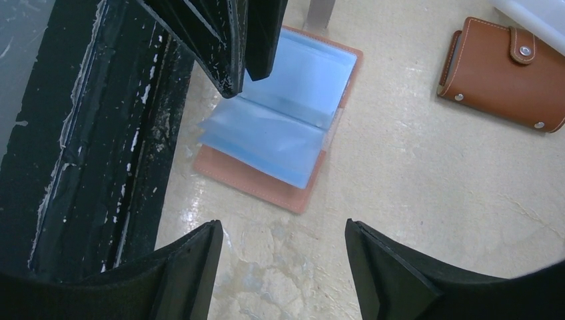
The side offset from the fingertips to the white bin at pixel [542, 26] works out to 217 mm to the right.
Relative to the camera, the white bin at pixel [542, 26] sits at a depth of 239 mm.
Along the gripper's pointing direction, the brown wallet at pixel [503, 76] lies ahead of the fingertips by 147 mm.
